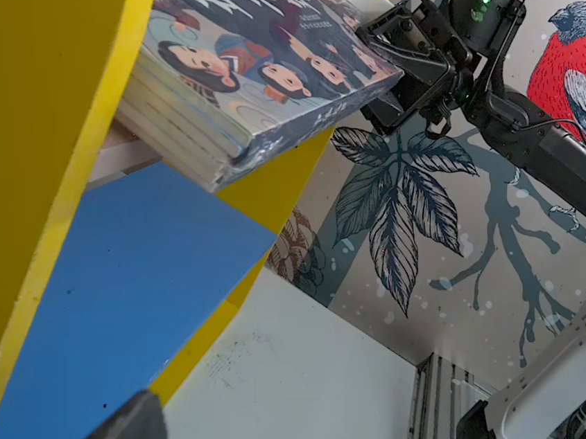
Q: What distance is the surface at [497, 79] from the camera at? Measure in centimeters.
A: Estimated at 40.1 centimeters.
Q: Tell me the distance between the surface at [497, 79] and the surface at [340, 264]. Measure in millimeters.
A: I get 567 millimeters.
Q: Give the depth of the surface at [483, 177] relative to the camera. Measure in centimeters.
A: It's about 76.6 centimeters away.
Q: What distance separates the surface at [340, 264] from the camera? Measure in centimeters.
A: Maybe 92.4 centimeters.
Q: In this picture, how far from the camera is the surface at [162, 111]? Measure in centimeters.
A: It's 15.8 centimeters away.
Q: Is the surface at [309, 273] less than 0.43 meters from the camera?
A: No.
